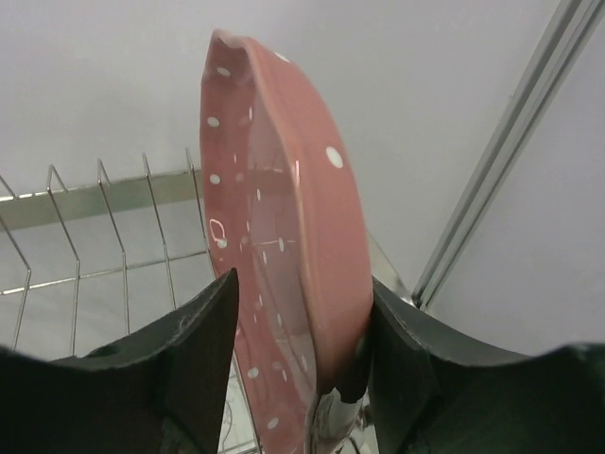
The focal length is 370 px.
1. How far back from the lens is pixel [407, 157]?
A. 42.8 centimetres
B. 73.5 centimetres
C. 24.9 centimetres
A
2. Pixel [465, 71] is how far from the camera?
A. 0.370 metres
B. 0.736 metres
A
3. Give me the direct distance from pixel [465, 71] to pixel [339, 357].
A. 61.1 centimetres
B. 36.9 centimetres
B
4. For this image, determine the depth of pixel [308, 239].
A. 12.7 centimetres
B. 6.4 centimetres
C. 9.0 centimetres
C
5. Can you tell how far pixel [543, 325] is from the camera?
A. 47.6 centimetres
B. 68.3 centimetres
A
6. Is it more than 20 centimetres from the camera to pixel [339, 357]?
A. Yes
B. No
B
